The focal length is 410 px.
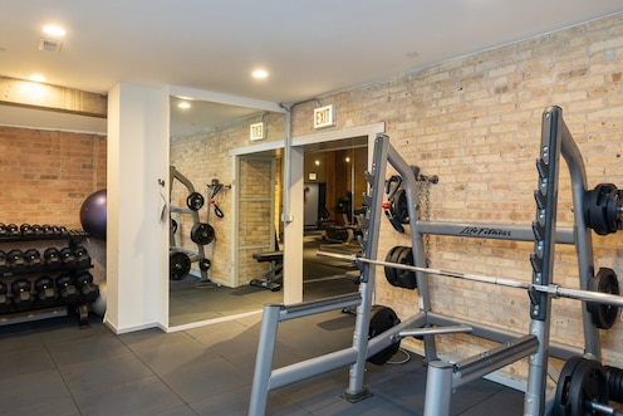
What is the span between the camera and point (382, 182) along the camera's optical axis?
278cm

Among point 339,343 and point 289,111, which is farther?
point 289,111

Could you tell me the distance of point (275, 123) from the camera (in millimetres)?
5234

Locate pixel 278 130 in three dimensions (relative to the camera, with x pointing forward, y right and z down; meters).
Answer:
(5.22, -0.44, -1.01)

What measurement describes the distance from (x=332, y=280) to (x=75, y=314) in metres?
3.70

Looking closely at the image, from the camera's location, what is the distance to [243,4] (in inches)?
92.6

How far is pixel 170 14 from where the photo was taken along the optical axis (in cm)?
247

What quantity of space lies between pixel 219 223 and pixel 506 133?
14.0ft

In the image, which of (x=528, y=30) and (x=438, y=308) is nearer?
(x=528, y=30)

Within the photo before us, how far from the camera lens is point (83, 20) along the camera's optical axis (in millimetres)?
2522

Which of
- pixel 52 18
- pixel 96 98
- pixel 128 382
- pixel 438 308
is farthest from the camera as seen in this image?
pixel 96 98

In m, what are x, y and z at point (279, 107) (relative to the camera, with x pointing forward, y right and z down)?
(4.95, -0.40, -1.23)

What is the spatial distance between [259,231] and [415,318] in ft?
11.4

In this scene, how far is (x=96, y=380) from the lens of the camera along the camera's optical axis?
2974 millimetres

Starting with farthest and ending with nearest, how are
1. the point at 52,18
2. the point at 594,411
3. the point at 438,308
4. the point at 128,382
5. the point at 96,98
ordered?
1. the point at 96,98
2. the point at 438,308
3. the point at 128,382
4. the point at 52,18
5. the point at 594,411

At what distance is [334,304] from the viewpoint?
2.67 metres

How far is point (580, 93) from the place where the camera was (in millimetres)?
2701

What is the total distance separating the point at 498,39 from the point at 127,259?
12.4 ft

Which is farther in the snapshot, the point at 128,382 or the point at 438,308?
the point at 438,308

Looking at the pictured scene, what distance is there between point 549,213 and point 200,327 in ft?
11.4

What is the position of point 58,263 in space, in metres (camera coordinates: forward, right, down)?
(4.24, -2.72, 0.59)

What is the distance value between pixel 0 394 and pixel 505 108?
4.10m

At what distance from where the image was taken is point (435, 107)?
3499 mm
